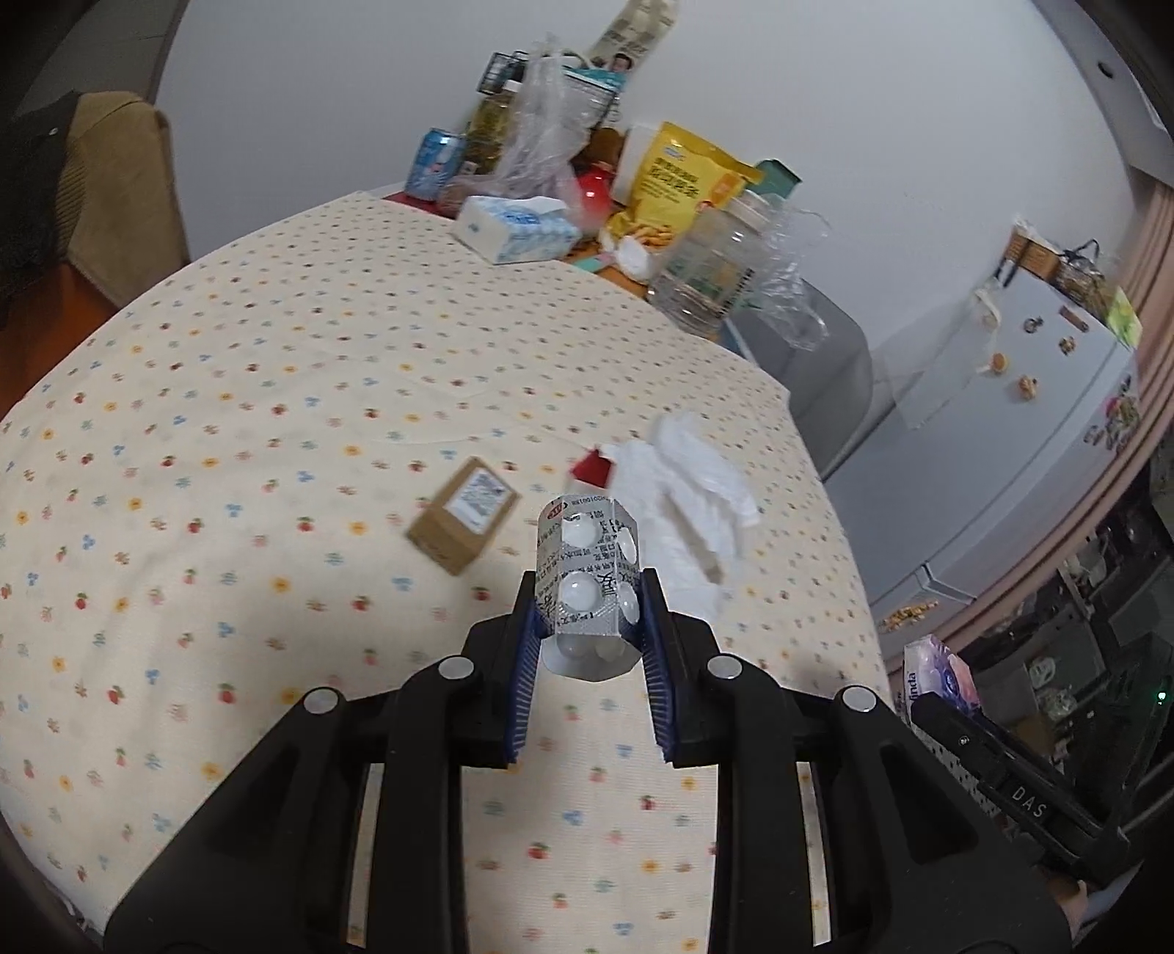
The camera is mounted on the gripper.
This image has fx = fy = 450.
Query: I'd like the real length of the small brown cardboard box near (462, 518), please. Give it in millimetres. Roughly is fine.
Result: 51 millimeters
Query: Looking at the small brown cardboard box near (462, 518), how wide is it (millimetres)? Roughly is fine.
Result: 31 millimeters
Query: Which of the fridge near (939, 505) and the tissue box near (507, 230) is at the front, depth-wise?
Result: The tissue box
